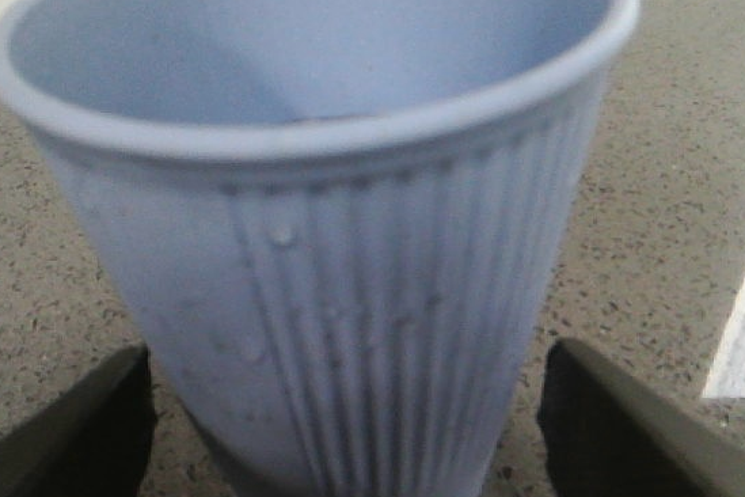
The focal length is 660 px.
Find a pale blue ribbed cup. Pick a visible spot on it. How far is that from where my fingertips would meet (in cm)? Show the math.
Where the fingertips would meet: pixel (359, 390), depth ≈ 11.7 cm
Pale blue ribbed cup: pixel (339, 268), depth ≈ 7.0 cm
Forward = object depth − fingertip depth = 7.0 − 11.7 = -4.7 cm
Right of the fingertips ≈ -0.2 cm
Down from the fingertips ≈ -2.6 cm
Distance = √(forward² + right² + down²) = √((-4.7)² + (-0.2)² + (-2.6)²) = 5.4 cm
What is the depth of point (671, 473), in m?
0.075
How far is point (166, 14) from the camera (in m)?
0.113
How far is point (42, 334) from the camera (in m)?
0.191
